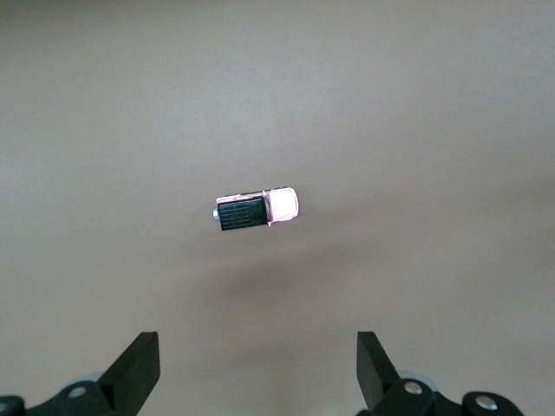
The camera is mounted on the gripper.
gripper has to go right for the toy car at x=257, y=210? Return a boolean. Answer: False
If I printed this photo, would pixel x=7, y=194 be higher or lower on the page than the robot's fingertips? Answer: Higher
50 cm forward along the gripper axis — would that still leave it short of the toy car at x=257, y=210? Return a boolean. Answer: False
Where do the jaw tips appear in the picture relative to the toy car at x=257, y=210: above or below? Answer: Below
